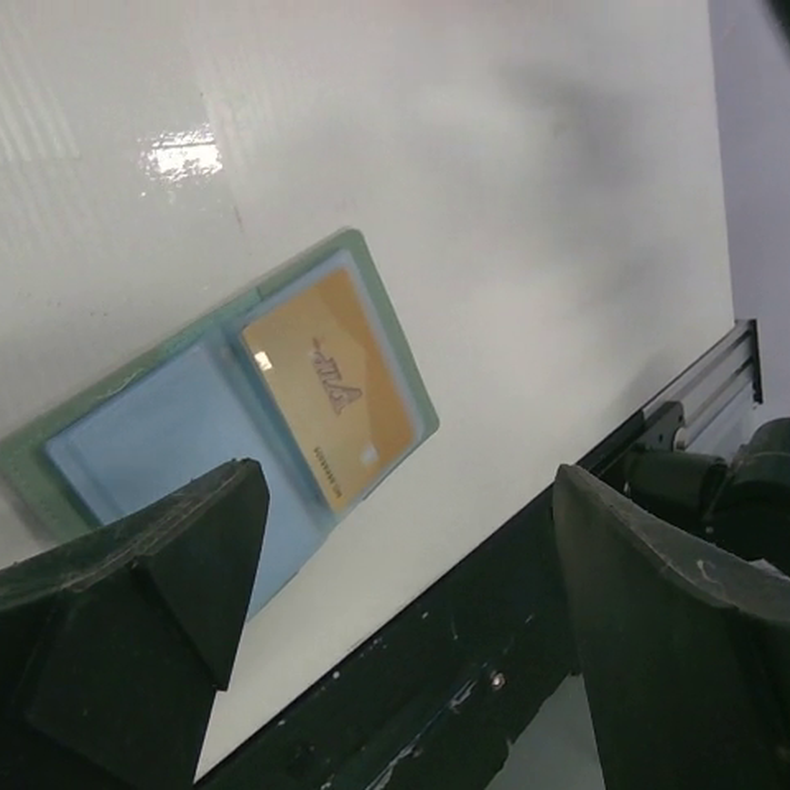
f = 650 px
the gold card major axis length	85 millimeters
